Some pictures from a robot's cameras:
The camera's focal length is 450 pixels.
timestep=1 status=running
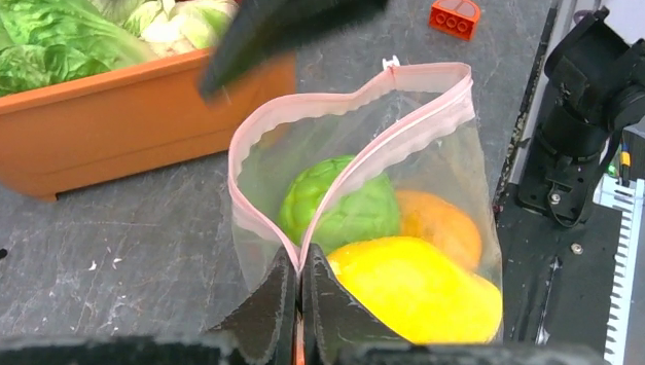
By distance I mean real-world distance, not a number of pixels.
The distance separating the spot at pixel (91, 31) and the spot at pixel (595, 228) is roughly 50.3cm.
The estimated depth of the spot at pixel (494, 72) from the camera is 57.6cm.
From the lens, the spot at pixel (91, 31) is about 37.7cm away.
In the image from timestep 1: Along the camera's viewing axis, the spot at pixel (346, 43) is 61.7cm out.
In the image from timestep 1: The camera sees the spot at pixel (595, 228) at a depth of 44.3cm.
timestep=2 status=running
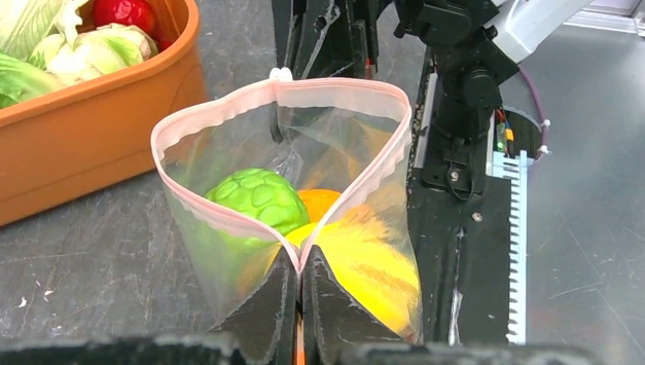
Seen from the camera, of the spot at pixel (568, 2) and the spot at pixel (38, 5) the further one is the spot at pixel (38, 5).
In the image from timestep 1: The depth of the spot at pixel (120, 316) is 41.3cm.
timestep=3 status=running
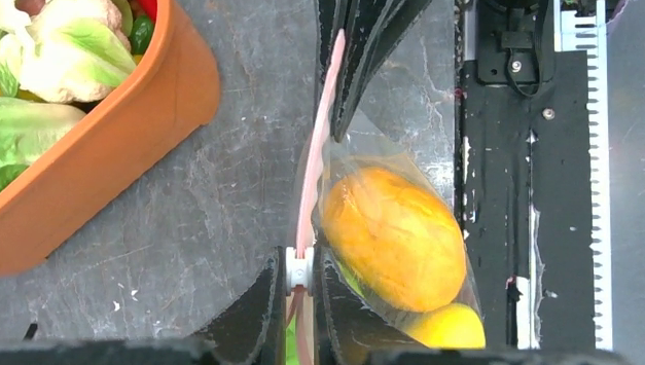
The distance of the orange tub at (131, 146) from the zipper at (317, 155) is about 28.1cm.
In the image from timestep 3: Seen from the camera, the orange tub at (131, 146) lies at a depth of 38.7cm.
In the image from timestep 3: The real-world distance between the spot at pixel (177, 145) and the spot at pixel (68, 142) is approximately 17.1cm.
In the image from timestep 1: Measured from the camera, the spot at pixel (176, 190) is 49.2cm away.
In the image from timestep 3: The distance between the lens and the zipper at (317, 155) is 16.2cm.
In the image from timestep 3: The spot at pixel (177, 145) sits 48.4cm from the camera.
